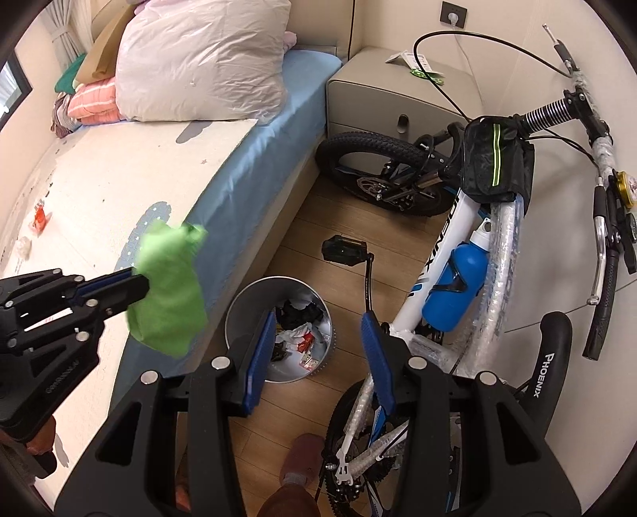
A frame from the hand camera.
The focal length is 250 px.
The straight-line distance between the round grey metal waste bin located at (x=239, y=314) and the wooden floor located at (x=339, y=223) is twenty inches.
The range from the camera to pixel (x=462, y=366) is eleven inches.
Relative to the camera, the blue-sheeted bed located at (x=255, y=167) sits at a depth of seventeen inches.
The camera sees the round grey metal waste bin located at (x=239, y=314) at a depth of twenty-one inches.
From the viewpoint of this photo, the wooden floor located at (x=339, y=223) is thirty-five inches away.
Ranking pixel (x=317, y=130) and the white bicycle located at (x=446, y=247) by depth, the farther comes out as pixel (x=317, y=130).
